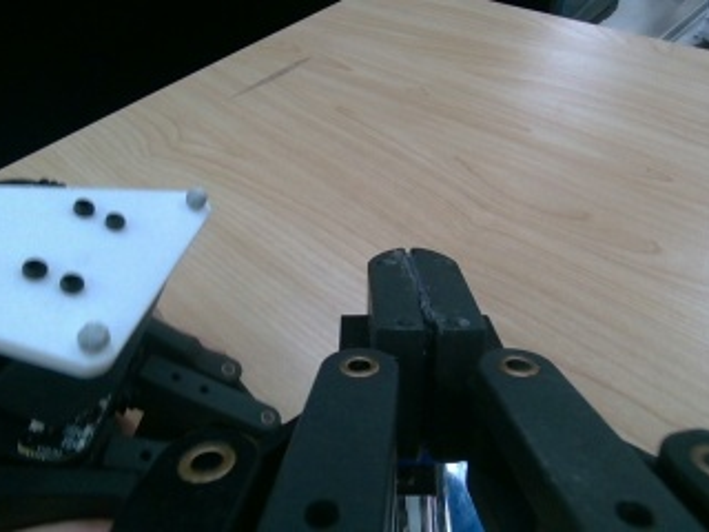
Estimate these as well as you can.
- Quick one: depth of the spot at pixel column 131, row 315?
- 10.3 cm
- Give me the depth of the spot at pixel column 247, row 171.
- 34.9 cm
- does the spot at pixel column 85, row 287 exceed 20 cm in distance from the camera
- No
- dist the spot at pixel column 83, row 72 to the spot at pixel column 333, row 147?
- 46.4 cm
